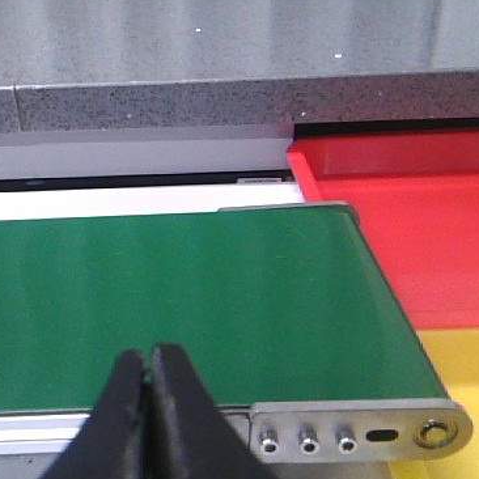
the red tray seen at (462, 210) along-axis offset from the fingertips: 36 centimeters
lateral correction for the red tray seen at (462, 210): right
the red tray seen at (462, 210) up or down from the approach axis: down
